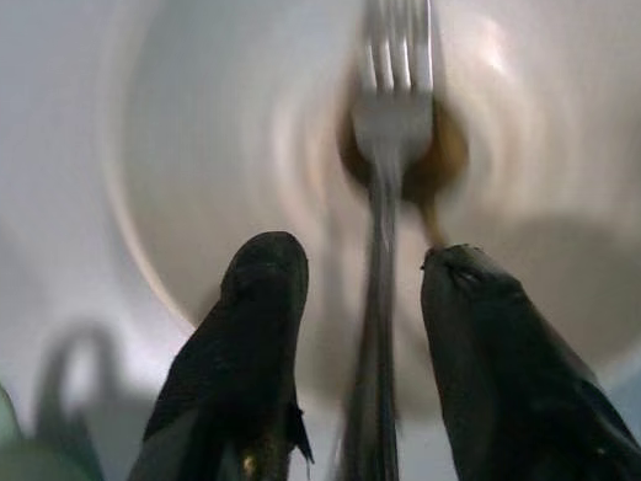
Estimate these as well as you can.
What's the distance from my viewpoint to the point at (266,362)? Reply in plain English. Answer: The depth is 6.7 cm.
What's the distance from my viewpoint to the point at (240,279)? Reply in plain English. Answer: The depth is 8.1 cm.
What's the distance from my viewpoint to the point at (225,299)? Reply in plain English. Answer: The depth is 7.8 cm.
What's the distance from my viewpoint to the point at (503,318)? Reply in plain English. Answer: The depth is 7.2 cm.
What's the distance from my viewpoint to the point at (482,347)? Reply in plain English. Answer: The depth is 7.0 cm.
